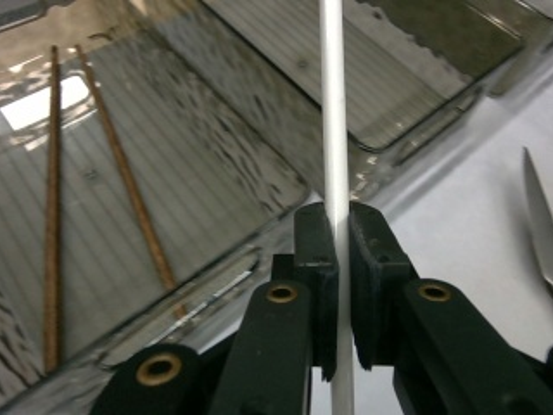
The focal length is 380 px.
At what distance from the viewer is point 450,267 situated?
0.241m

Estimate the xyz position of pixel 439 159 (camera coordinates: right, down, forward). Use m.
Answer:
(0.126, -0.037, 0.281)

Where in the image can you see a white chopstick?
[334, 156]

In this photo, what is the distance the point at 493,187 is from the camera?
0.271 m

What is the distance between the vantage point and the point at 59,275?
22.8 centimetres

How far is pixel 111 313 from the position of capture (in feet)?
0.717

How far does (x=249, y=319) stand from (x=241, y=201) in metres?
0.193

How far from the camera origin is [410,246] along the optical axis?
247mm

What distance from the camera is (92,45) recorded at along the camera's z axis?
12.54 inches

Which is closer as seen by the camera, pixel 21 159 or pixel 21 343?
pixel 21 343

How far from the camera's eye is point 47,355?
0.204m

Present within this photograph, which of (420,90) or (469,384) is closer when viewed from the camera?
(469,384)

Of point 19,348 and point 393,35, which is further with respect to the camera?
point 393,35

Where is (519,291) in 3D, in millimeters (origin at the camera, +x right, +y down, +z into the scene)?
(160, 55, 235)

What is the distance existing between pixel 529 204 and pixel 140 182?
26.4cm

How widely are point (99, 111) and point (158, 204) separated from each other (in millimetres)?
93

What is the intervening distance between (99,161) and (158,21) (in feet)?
0.438

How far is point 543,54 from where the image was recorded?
0.305 m
